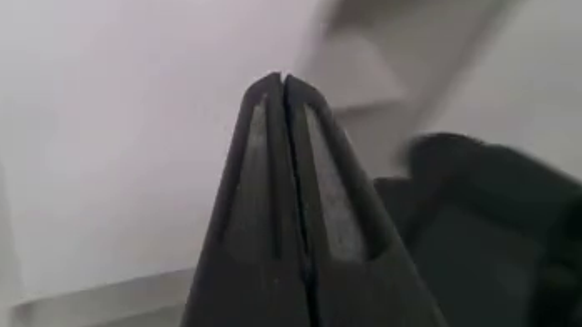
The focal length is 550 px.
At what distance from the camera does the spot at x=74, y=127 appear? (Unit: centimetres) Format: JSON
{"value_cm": 41.7}
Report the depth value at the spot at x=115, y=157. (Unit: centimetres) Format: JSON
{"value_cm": 46.4}
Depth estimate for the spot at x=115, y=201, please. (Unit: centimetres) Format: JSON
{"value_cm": 50.7}
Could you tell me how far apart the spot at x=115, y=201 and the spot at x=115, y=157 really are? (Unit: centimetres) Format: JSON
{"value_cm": 6.1}
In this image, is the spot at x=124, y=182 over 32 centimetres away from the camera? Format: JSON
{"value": true}
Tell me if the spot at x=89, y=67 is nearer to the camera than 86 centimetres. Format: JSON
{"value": true}
